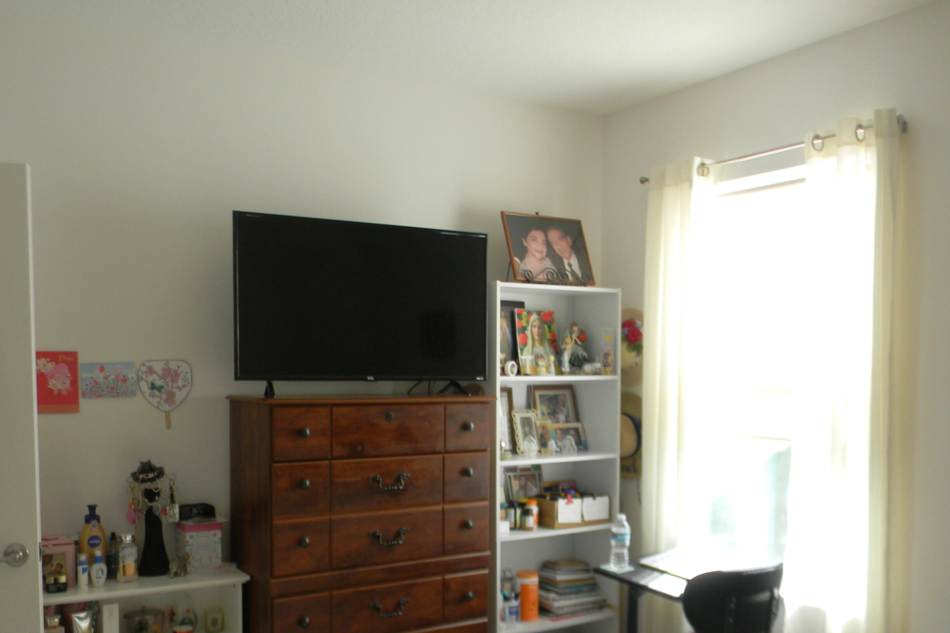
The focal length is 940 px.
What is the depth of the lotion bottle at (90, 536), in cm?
302.9
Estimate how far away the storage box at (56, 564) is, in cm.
296.8
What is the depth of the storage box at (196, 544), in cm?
323.5
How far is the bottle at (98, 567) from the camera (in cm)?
297.3
